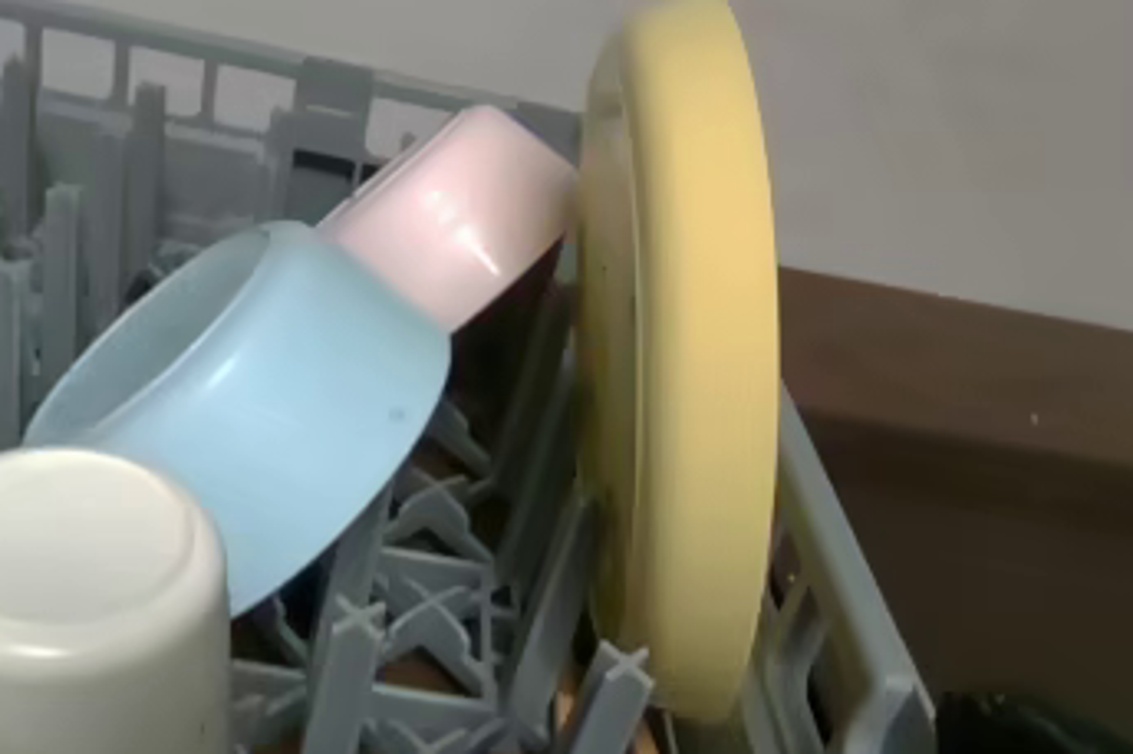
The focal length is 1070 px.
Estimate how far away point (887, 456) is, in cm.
46.7
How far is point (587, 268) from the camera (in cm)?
29.8
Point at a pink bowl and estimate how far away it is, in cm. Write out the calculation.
Pixel: (459, 215)
Opposite edges: (403, 156), (522, 275)
Span in pixels = √((522 - 403)² + (275 - 156)²) = 168 px
Physical span ≈ 5.5 cm
Depth = focal length × physical span / span in pixels = 1070 × 5.5 / 168 = 35.0 cm
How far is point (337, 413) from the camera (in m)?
0.239
